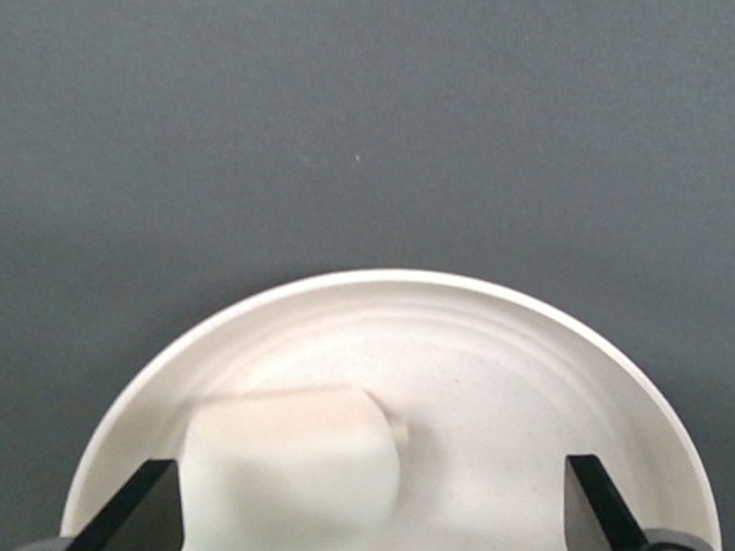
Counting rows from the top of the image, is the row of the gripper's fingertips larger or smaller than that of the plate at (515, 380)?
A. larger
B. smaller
A
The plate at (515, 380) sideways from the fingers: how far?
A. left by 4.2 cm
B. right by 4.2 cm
B
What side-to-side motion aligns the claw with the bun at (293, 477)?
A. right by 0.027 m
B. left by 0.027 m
B
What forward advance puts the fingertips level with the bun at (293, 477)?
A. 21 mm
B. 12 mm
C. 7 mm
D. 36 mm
D
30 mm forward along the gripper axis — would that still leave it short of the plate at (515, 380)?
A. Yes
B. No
A
